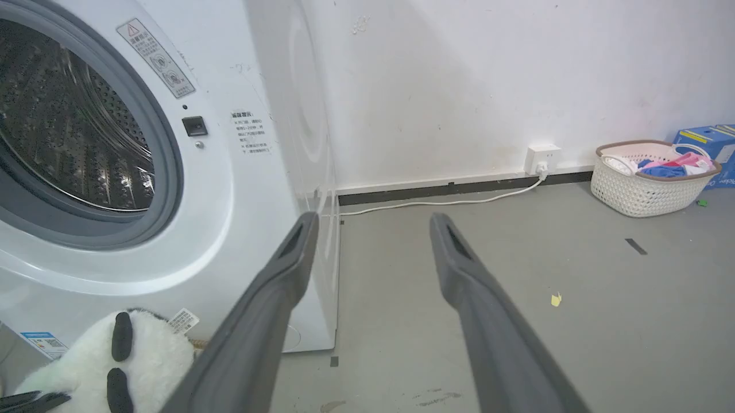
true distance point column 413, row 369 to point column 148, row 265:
19 in
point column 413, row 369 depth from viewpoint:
21 in
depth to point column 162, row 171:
13 in
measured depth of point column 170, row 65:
11 in
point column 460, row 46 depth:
29 in
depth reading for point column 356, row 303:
26 in
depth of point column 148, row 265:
17 in
